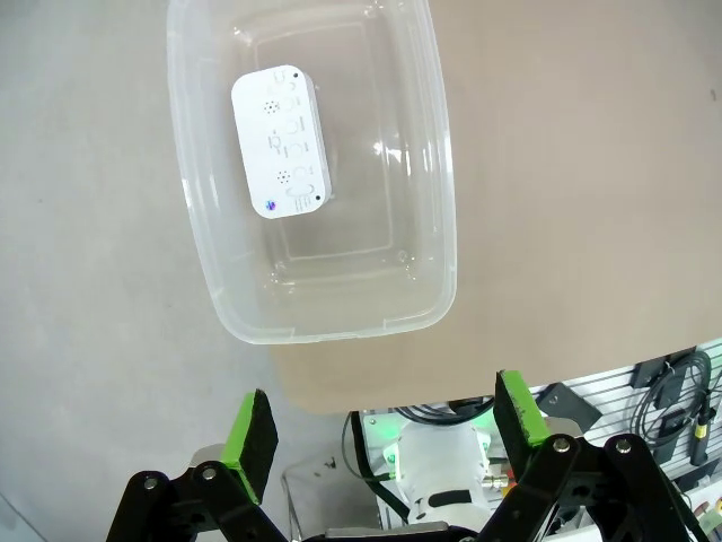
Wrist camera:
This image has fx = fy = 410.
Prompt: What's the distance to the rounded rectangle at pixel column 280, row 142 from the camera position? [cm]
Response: The depth of the rounded rectangle at pixel column 280, row 142 is 34.4 cm.

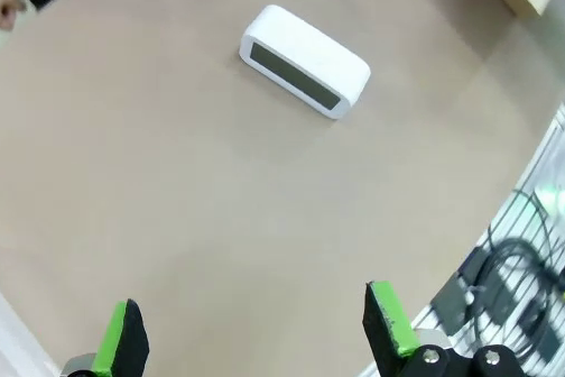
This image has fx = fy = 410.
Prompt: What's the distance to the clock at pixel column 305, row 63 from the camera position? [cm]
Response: The depth of the clock at pixel column 305, row 63 is 38.8 cm.

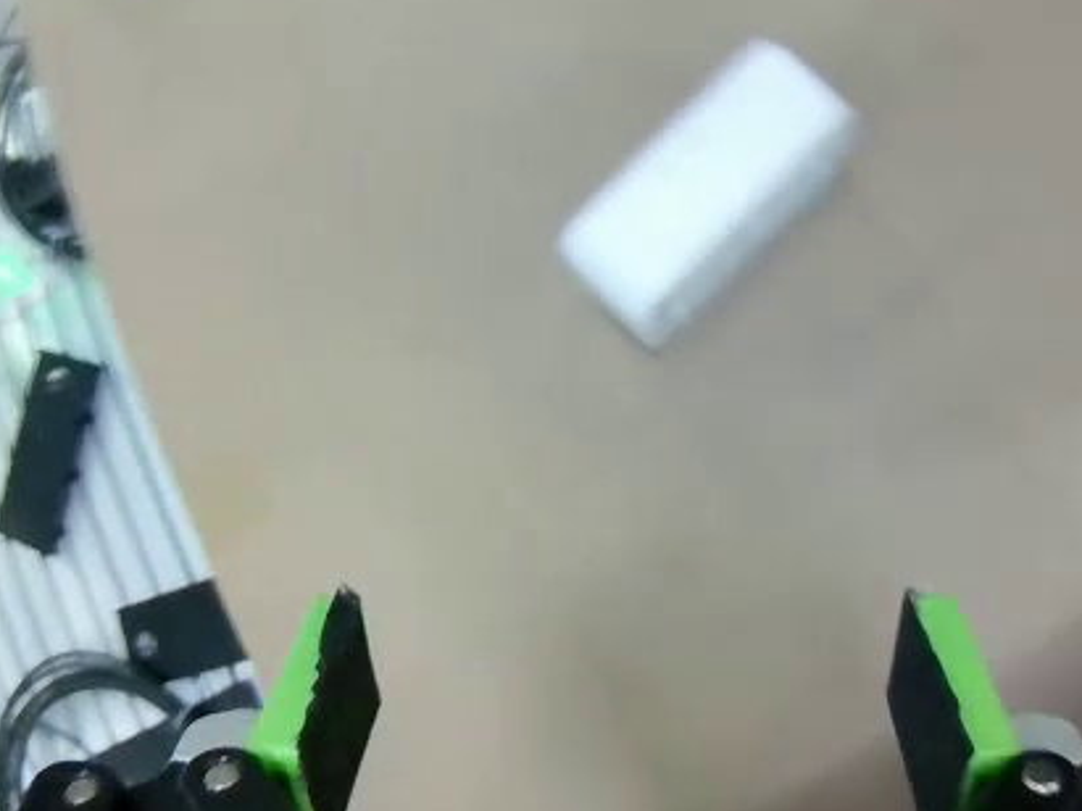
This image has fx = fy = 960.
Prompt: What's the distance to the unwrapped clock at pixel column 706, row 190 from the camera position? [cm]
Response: The depth of the unwrapped clock at pixel column 706, row 190 is 38.3 cm.

